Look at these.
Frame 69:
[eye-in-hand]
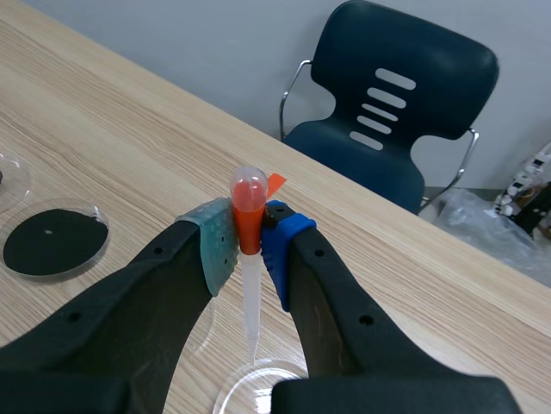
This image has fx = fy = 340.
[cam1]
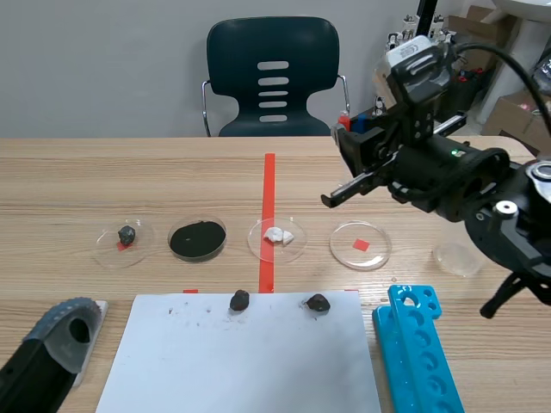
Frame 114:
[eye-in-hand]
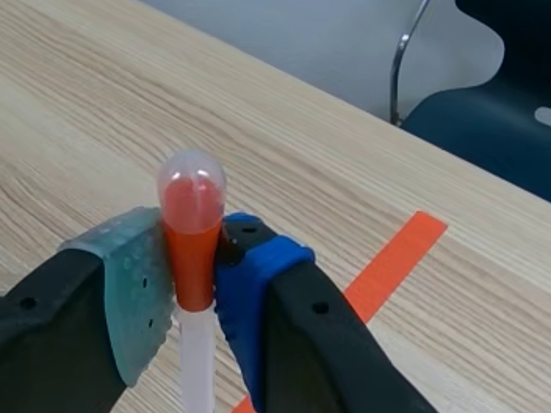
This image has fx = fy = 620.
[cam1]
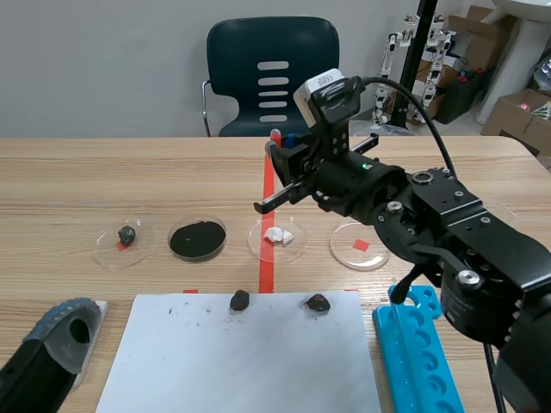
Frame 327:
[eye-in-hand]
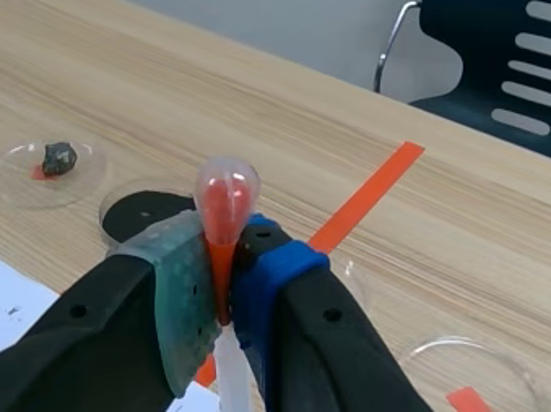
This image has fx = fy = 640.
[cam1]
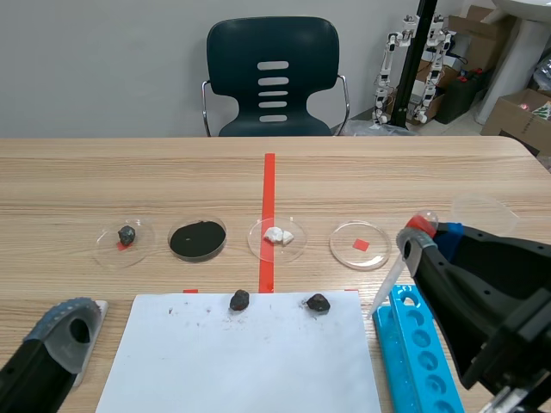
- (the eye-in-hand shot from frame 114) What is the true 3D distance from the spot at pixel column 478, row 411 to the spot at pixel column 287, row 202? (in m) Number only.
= 0.153
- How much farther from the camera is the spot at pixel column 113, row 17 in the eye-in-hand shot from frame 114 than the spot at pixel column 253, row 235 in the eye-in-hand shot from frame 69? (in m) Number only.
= 0.395
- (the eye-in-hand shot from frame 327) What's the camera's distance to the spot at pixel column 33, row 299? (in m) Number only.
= 0.413
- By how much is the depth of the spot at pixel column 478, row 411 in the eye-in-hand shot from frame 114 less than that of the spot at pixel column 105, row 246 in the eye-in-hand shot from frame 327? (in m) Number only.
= 0.181
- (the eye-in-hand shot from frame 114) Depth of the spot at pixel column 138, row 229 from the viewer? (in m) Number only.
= 0.098
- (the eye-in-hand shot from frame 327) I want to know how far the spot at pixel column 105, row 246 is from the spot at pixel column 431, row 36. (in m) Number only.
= 0.857
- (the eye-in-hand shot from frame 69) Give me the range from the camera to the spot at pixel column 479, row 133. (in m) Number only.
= 1.411
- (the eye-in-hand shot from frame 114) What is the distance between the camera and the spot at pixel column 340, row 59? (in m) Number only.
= 1.090
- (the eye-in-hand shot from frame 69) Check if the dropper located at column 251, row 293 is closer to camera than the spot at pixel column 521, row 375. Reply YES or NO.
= YES
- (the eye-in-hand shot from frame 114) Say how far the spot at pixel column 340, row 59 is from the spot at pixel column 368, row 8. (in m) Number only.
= 0.107
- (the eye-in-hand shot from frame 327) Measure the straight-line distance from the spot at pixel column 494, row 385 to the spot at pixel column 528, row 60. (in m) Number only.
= 0.887
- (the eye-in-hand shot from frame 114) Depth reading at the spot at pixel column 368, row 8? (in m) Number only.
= 1.016
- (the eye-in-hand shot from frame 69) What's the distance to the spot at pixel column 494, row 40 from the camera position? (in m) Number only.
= 1.102
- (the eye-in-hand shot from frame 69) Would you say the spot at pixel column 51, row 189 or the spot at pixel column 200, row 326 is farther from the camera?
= spot at pixel column 51, row 189
